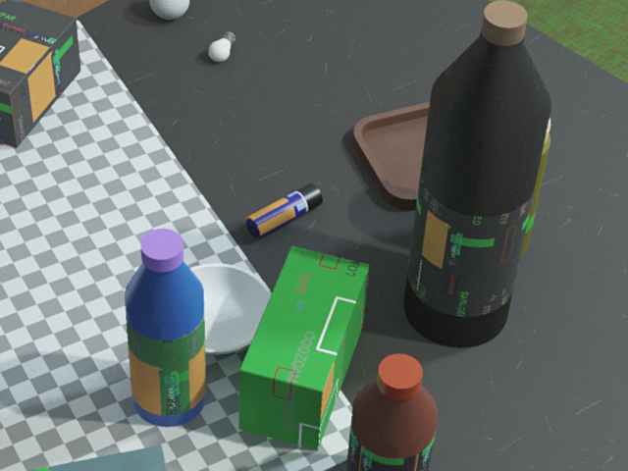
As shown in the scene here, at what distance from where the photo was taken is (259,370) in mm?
1110

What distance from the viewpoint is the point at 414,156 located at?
138.1 cm

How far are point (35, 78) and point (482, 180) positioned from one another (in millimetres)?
469

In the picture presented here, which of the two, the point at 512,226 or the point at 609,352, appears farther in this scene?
the point at 609,352

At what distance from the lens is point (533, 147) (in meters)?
1.084

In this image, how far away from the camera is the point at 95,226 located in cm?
130.5

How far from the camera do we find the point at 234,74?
4.771 ft

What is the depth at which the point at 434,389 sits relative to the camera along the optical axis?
1.202 meters

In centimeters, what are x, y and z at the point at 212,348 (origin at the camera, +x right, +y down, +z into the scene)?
(-8.2, 9.1, 121.1)

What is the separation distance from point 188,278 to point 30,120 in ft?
1.216

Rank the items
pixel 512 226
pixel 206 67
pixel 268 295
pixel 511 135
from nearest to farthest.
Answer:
pixel 511 135 → pixel 512 226 → pixel 268 295 → pixel 206 67

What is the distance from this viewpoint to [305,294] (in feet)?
3.812

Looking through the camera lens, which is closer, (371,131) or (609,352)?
(609,352)

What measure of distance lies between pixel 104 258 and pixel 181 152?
0.147 metres

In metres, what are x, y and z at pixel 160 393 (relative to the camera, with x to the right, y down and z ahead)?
(-0.116, 0.119, 1.132)

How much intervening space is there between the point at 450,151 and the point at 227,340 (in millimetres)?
260

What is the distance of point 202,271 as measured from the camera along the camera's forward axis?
124.4cm
